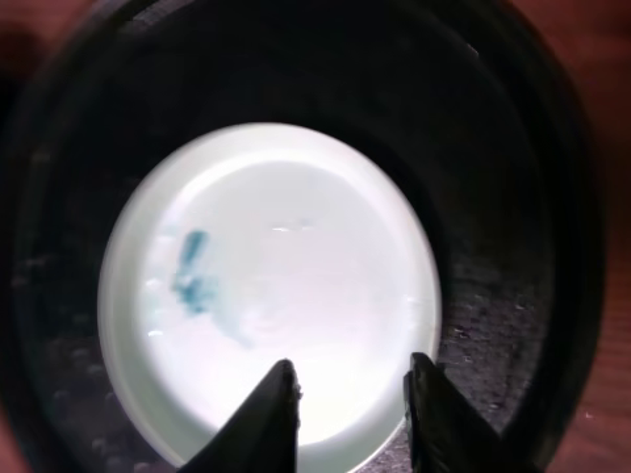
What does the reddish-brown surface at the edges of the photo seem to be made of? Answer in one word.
wood
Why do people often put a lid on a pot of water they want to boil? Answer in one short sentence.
A lid keeps the heat in, so the water boils faster.
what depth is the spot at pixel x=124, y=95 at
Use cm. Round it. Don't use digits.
Twenty-eight centimetres
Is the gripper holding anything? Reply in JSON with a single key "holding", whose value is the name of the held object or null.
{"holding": null}
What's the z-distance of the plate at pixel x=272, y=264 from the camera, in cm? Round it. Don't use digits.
Twenty-three centimetres
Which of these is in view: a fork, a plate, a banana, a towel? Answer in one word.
plate
